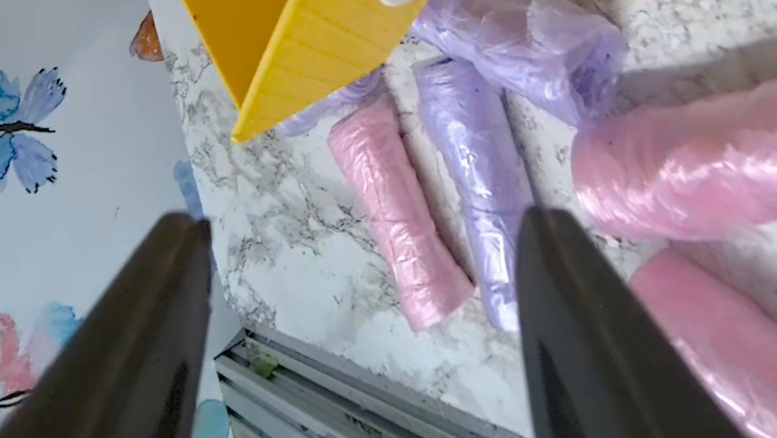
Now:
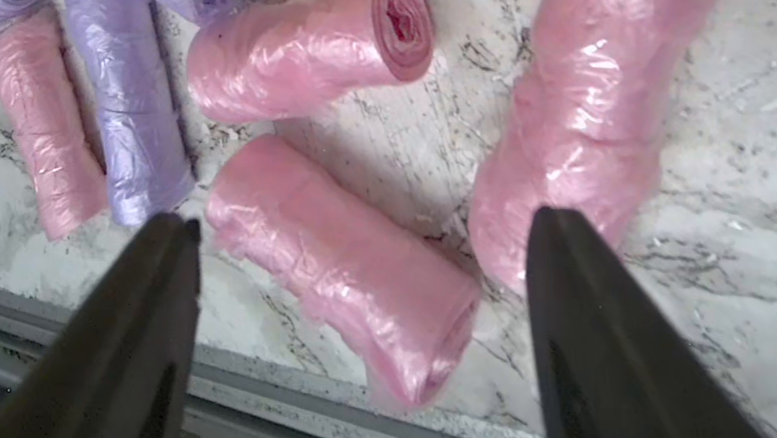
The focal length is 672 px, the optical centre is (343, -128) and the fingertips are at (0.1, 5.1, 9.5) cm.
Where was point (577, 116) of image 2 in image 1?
out of view
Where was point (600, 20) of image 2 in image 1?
out of view
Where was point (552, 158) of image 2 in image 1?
out of view
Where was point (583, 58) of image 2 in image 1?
out of view
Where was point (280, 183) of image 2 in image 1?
[703, 314]
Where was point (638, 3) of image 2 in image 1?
out of view
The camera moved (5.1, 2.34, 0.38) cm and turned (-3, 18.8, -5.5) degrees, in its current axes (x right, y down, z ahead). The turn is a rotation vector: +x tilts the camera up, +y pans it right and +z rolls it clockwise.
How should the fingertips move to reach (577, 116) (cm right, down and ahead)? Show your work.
Same point in image 1: out of view, so can't triangulate
Depth ≈ 17.2 cm
Right of the camera ≈ 6.0 cm
Down from the camera ≈ 5.8 cm
From the fingertips = (right, down, depth) - fingertips = (6.0, 5.8, 17.2) - (0.1, 5.1, 9.5) = (5.9, 0.7, 7.7) cm
Between the fingers? no
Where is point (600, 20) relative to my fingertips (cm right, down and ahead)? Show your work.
Same point in image 1: out of view, so can't triangulate
Depth ≈ 16.3 cm
Right of the camera ≈ 6.2 cm
Down from the camera ≈ 3.3 cm
From the fingertips = (right, down, depth) - fingertips = (6.2, 3.3, 16.3) - (0.1, 5.1, 9.5) = (6.1, -1.8, 6.8) cm
Between the fingers? no
